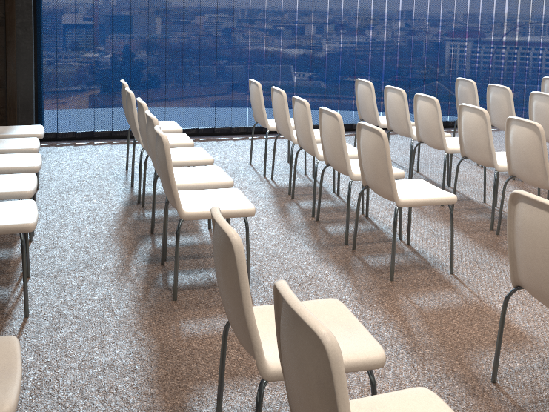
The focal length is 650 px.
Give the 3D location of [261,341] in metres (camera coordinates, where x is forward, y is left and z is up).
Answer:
(2.33, 0.05, -0.45)

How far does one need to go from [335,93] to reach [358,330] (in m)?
6.19

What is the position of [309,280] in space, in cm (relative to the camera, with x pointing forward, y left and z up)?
(397, -20, -43)

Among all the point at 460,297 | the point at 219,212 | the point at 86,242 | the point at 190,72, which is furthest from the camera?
the point at 190,72

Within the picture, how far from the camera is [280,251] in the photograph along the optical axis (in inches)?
173

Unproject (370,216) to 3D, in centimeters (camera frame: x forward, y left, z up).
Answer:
(517, -74, -7)

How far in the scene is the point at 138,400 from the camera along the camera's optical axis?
9.14 ft

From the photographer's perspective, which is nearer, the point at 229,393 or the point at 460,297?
the point at 229,393

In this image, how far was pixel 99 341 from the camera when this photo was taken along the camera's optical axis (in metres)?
3.21

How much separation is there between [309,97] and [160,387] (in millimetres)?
5806

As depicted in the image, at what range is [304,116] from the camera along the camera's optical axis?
4971 mm

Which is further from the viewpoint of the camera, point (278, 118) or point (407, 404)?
point (278, 118)

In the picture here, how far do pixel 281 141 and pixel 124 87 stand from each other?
2577 mm

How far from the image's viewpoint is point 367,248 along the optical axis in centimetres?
450

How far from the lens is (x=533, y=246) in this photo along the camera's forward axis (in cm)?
257

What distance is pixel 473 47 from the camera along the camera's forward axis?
871cm

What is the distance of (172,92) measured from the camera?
7605 mm

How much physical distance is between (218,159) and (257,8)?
2.10m

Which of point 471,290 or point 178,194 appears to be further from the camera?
point 471,290

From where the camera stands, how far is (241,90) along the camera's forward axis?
787 centimetres

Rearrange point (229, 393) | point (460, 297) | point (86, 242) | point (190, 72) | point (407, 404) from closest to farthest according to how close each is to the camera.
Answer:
point (407, 404), point (229, 393), point (460, 297), point (86, 242), point (190, 72)

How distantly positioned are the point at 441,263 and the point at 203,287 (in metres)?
1.54

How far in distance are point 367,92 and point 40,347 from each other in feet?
13.9
